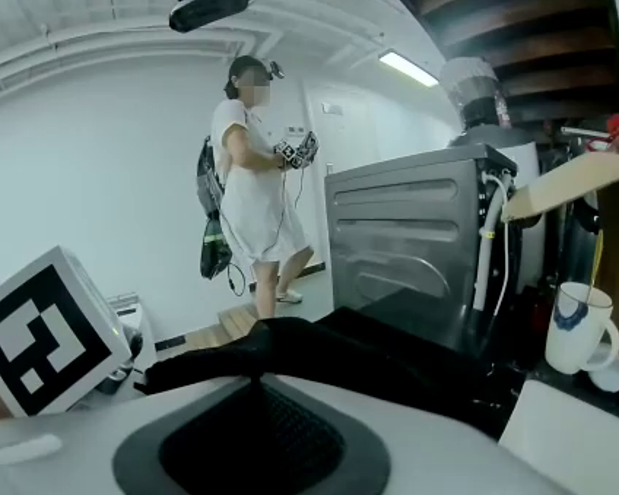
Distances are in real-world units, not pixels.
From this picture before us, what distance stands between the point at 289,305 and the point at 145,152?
1752 millimetres

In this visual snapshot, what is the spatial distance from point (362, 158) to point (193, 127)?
77.45 inches

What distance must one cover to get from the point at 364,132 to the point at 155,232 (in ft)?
8.691

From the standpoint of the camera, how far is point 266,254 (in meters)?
1.122

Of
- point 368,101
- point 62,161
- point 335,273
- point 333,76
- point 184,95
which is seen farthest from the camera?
point 368,101

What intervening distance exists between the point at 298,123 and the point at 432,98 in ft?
10.159

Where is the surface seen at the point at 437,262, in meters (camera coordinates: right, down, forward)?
(0.321, 0.032, 0.540)

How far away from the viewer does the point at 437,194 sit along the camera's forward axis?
50.9cm

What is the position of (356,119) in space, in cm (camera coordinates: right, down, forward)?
(64.2, -159.5, 264.2)

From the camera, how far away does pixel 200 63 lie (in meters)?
1.554

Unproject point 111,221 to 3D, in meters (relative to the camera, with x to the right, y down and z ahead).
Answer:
(-1.508, -0.240, 1.282)

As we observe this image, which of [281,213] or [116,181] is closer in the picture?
[281,213]

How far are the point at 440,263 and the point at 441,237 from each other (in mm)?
64

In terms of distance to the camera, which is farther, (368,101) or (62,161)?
(368,101)

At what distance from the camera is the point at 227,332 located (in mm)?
1581

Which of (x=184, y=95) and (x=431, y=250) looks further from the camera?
(x=184, y=95)

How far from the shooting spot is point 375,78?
283.2 cm

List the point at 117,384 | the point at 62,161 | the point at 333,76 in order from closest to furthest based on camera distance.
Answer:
the point at 117,384, the point at 62,161, the point at 333,76

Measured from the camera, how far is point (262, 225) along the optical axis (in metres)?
1.077

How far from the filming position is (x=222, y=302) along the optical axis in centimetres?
187.3

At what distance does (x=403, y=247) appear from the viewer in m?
0.615

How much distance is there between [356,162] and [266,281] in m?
2.068

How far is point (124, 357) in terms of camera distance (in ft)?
0.214
